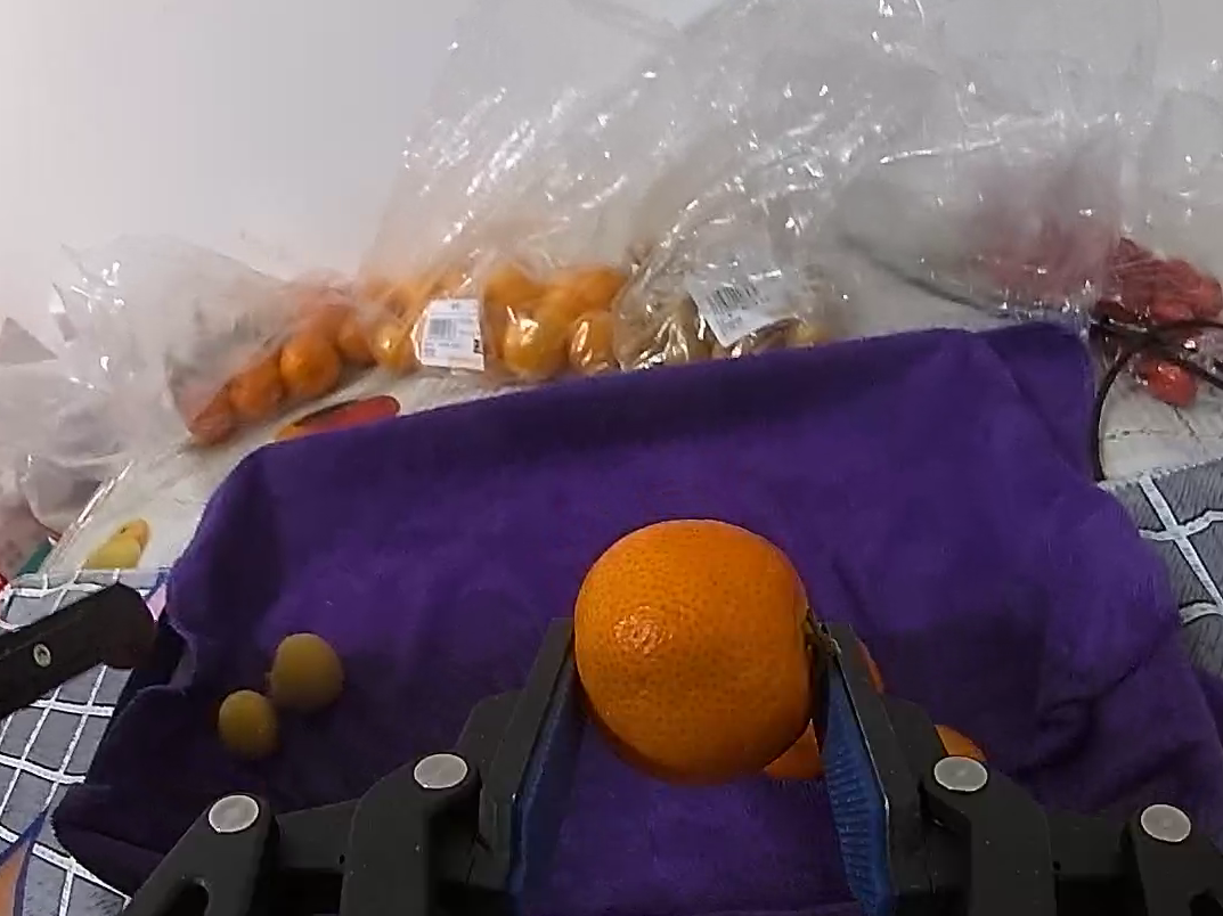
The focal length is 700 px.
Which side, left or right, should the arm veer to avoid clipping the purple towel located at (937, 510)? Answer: Left.
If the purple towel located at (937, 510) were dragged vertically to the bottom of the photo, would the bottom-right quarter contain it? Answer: Yes.
